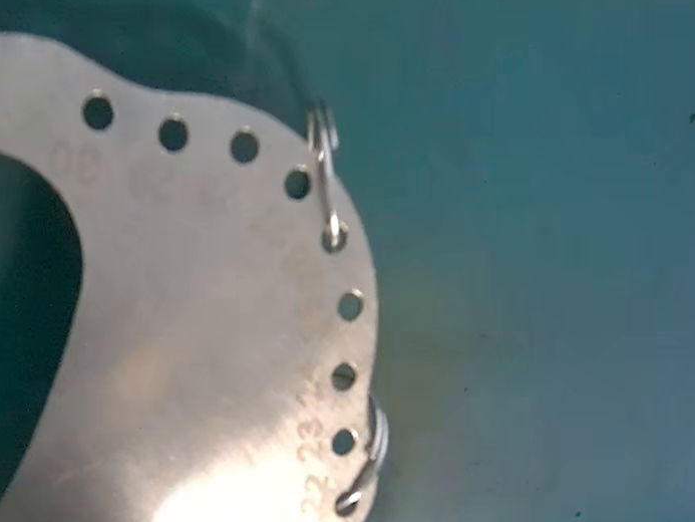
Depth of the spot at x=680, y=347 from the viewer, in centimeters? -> It's about 22.0 centimeters away.
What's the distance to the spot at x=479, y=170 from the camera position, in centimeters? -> The depth is 14.4 centimeters.
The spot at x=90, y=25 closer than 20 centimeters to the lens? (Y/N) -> Y
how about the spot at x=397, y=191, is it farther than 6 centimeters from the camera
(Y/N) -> Y
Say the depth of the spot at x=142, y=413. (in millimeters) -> I'd estimate 93 millimeters.
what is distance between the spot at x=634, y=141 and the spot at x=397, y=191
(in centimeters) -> My estimate is 6.7 centimeters.
